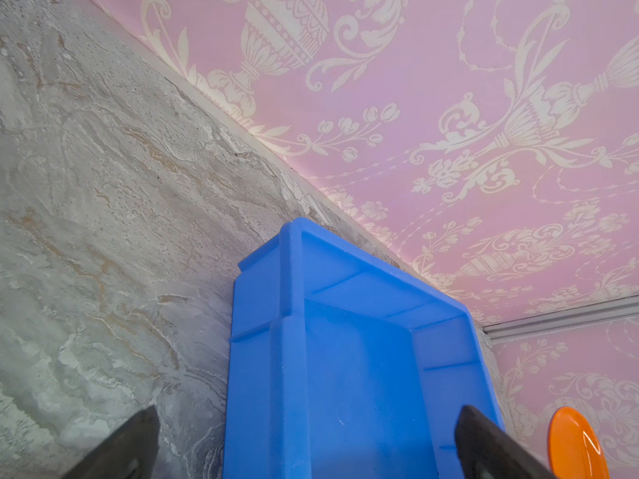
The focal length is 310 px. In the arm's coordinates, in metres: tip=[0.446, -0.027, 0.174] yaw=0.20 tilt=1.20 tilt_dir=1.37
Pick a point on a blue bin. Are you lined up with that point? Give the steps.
Blue bin: at (357, 370)
Spot straight below the gripper: (119, 442)
Error right in the picture ≈ 0.241 m
Error up in the picture ≈ 0.075 m
Picture right, in the arm's axes = (cos(yaw), sin(yaw)) = (cos(0.20), sin(0.20)) = (0.980, 0.199)
Picture up, in the arm's axes = (-sin(yaw), cos(yaw)) = (-0.199, 0.980)
Move = error right * picture right + error up * picture up = 0.241 * (0.980, 0.199) + 0.075 * (-0.199, 0.980) = (0.221, 0.121) m
Target = tip + move = (0.446, -0.027) + (0.221, 0.121) = (0.667, 0.094) m
Distance to move = sqrt(0.221^2 + 0.121^2) = 0.252 m
Lined up (within 0.02 m)? 0.252 >= 0.02, so no
